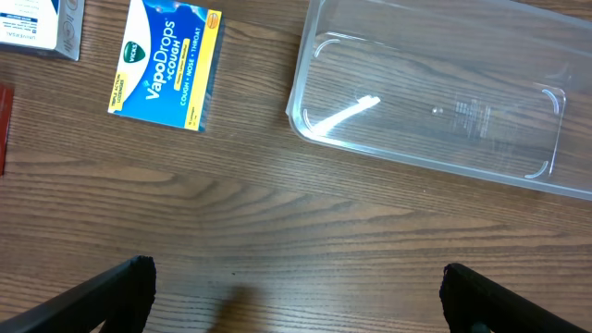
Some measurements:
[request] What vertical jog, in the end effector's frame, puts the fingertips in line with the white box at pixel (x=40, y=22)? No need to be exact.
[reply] The gripper's vertical error to the white box at pixel (x=40, y=22), expressed in its own frame, is 3 in up.
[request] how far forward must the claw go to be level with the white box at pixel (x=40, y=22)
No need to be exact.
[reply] Approximately 8 in.
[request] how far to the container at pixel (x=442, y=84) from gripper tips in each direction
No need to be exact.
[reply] It's 6 in right, 0 in up and 10 in forward.
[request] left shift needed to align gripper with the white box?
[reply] yes
